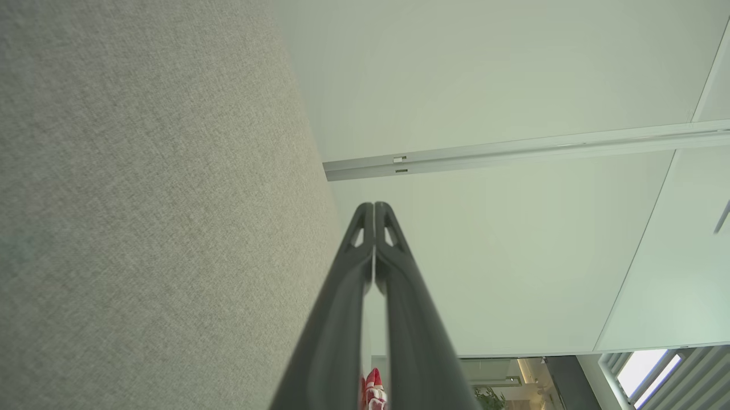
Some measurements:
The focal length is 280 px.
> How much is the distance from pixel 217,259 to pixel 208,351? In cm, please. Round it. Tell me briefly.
~6 centimetres
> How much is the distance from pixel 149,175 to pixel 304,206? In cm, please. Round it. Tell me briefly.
~20 centimetres
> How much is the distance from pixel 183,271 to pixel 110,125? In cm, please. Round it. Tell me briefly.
~9 centimetres
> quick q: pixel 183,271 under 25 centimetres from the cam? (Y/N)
Y
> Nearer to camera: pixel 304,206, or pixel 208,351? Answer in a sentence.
Pixel 208,351 is nearer.
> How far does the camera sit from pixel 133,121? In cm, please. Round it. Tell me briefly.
Estimated at 14 centimetres.
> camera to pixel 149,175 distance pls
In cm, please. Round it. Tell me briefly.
About 15 centimetres.
